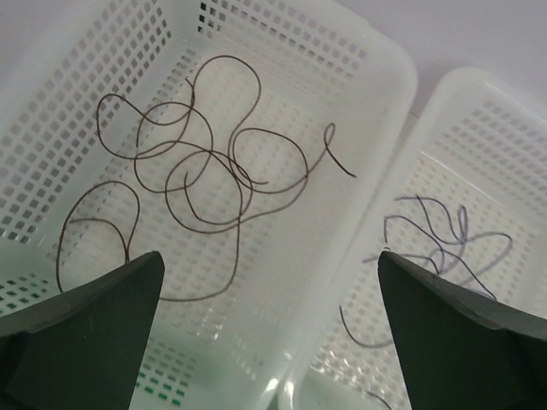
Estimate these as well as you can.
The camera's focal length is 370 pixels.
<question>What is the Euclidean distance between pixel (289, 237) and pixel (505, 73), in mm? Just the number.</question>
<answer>244</answer>
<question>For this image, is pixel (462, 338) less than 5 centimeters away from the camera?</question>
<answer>no</answer>
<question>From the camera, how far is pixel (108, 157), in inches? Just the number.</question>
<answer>14</answer>
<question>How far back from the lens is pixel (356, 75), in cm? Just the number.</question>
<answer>35</answer>
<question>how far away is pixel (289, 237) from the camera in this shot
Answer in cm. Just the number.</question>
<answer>35</answer>
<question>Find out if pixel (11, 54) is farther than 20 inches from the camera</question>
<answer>no</answer>
